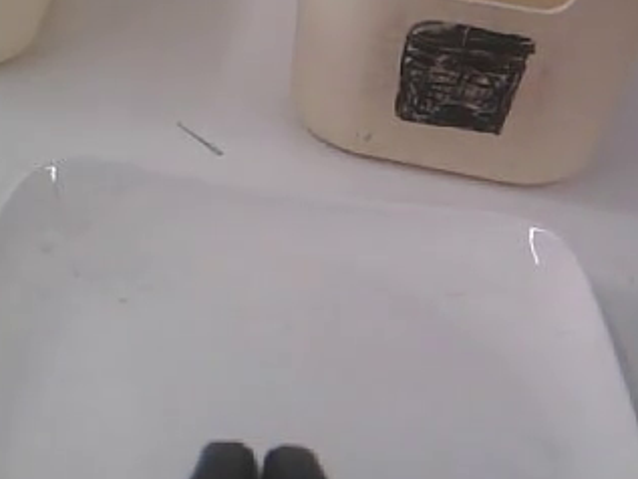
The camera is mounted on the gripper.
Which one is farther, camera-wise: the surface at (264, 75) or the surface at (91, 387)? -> the surface at (264, 75)
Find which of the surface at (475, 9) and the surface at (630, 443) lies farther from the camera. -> the surface at (475, 9)
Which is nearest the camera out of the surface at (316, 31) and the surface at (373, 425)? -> the surface at (373, 425)
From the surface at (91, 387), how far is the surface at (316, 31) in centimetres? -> 21.4 centimeters
